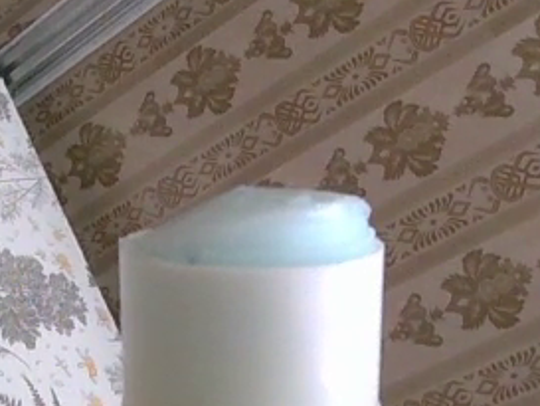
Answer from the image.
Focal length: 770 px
Pixel (30, 361) has a depth from the camera of 21.8 inches.
The direct distance between pixel (30, 361) and pixel (18, 123) works out to 9.9 inches.
The 3D distance between pixel (396, 88) and pixel (537, 300) comes to 8.2 inches.
The z-distance from the camera to pixel (390, 240) is 26.1 inches.
The camera sees pixel (537, 300) at a depth of 24.5 inches.
Measured from the camera, pixel (28, 76) is 30.6 inches away.
